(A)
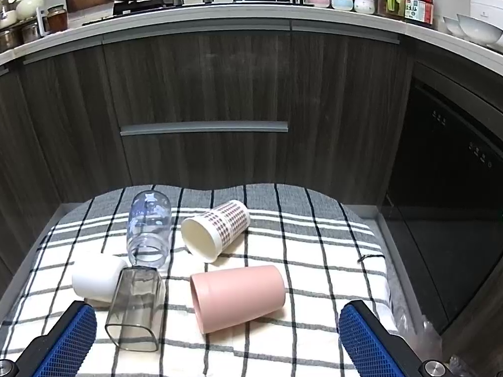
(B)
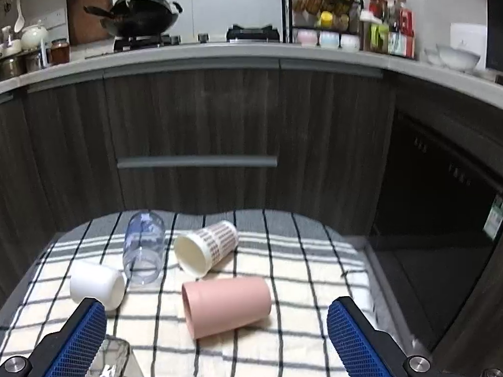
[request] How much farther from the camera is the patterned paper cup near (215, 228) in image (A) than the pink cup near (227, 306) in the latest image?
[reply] 2.6 inches
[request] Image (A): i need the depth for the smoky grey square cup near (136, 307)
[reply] 13.0 inches
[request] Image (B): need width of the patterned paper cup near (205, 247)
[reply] 2.5 inches
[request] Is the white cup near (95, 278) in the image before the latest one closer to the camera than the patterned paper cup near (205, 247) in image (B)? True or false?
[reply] true
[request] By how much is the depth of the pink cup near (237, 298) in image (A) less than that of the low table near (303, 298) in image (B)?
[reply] 3.8 inches
